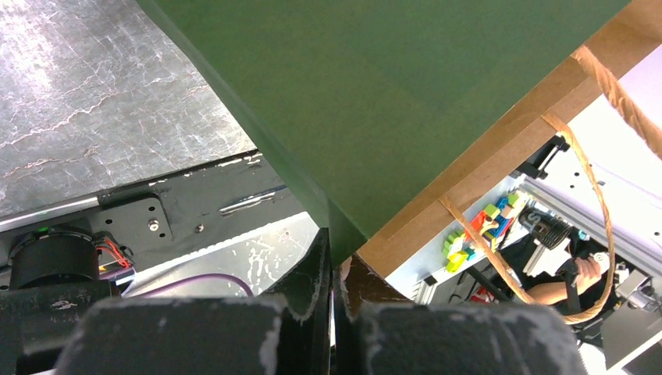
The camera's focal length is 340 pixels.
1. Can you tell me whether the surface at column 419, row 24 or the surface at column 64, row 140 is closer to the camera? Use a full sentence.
Comparing how far the surface at column 419, row 24 and the surface at column 64, row 140 are from the camera, the nearer is the surface at column 419, row 24.
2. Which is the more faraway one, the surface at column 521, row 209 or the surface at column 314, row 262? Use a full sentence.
Of the pair the surface at column 521, row 209 and the surface at column 314, row 262, the one farther out is the surface at column 521, row 209.
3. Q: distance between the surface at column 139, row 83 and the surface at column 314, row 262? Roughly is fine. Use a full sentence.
The surface at column 139, row 83 and the surface at column 314, row 262 sit about 277 mm from each other.
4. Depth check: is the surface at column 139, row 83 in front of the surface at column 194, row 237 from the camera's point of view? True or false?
true
